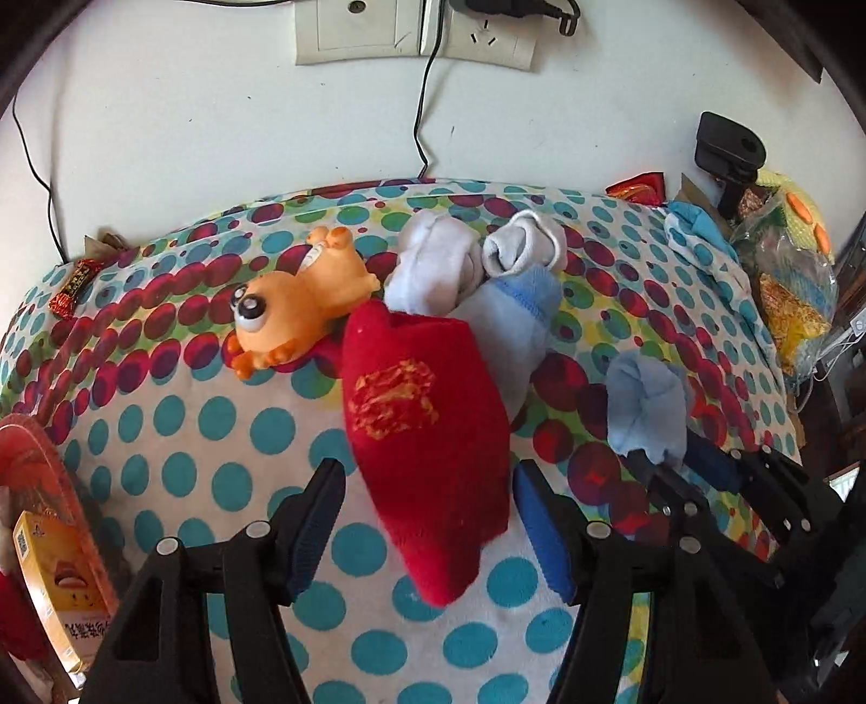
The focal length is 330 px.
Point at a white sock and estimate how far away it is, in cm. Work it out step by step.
Location: (440, 267)
Endpoints: (398, 257), (482, 278)
Apparent size = sqrt((482 - 398)**2 + (278 - 257)**2) = 87 px
True size ~ 4.2 cm
Depth = focal length * true size / apparent size = 330 * 4.2 / 87 = 15.9 cm
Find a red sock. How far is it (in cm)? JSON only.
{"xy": [425, 414], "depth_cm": 10.5}
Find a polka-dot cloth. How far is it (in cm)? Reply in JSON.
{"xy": [188, 450], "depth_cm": 13.6}
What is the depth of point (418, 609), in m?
0.116
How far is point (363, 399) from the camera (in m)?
0.107
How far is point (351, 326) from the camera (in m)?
0.121
